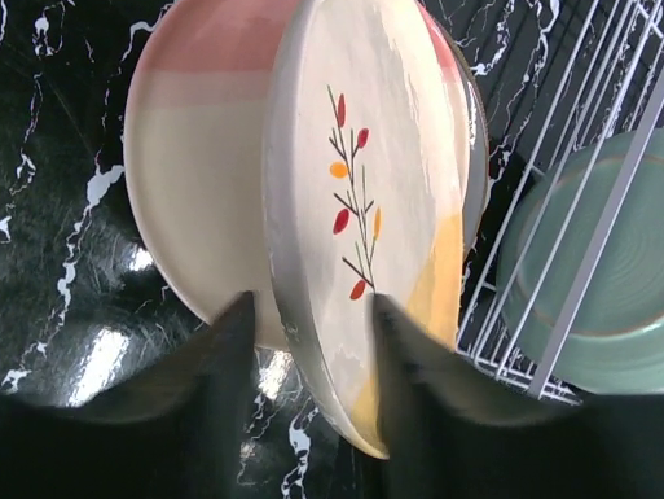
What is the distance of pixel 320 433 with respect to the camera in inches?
15.86

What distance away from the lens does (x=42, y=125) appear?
0.845 ft

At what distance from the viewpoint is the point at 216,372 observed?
8.8cm

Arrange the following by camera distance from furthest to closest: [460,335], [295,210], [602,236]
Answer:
[460,335] → [602,236] → [295,210]

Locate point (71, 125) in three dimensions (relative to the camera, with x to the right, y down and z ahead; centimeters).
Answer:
(-13.9, -6.7, 26.4)

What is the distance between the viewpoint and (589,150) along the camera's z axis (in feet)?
1.28

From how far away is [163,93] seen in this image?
219mm

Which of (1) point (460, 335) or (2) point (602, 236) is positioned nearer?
(2) point (602, 236)

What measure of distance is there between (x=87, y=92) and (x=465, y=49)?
278mm

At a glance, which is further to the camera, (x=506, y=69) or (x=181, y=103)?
(x=506, y=69)

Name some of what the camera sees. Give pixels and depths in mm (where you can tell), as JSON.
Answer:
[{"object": "pale green plate", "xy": [645, 268], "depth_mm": 327}, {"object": "leaf motif", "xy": [363, 163]}]

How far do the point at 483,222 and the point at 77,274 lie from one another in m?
0.33

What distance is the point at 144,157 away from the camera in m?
0.22

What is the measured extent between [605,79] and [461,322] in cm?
27.9

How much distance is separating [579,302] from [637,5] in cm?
34.0

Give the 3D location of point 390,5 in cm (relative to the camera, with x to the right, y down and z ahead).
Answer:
(2.6, -10.9, 22.1)

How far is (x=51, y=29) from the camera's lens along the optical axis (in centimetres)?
25.0

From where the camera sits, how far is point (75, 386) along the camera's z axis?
29.7cm
